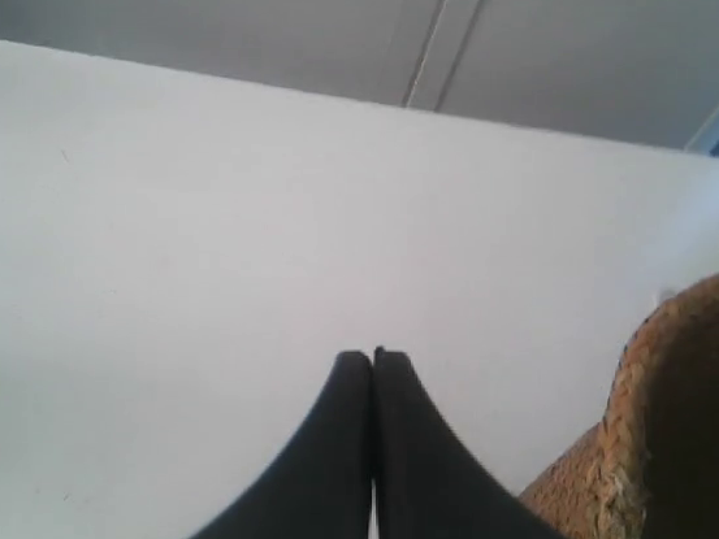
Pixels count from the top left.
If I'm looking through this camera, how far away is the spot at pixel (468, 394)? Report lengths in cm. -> 48.5 cm
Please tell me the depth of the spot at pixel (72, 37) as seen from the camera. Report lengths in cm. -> 102.4 cm
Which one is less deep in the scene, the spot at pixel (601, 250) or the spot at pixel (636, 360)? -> The spot at pixel (636, 360)
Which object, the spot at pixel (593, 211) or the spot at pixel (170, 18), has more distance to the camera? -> The spot at pixel (170, 18)
